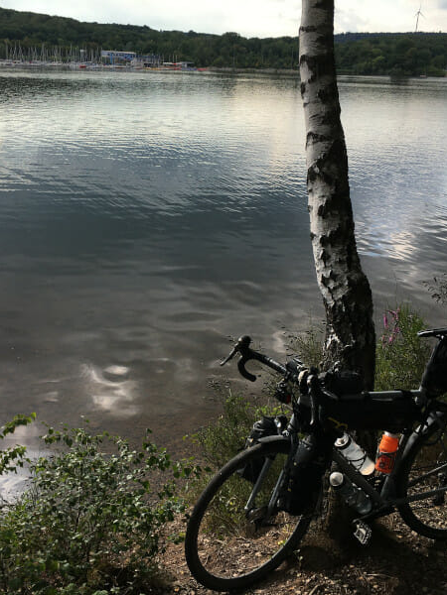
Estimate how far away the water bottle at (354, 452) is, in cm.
381.8
